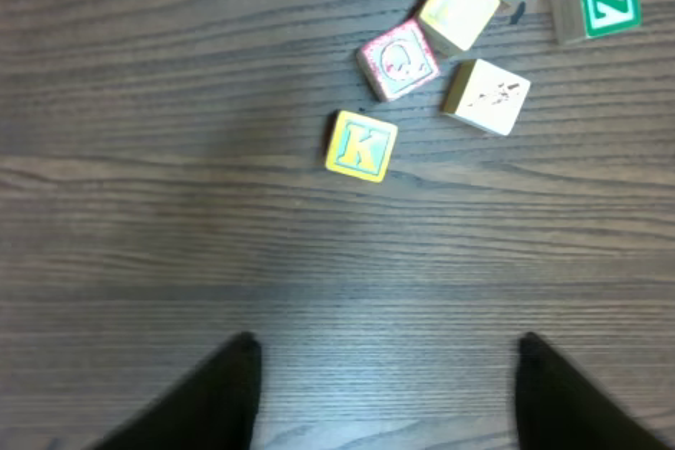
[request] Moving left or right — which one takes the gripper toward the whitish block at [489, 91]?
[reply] right
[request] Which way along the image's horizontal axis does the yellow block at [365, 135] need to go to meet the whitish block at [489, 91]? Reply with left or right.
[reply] right
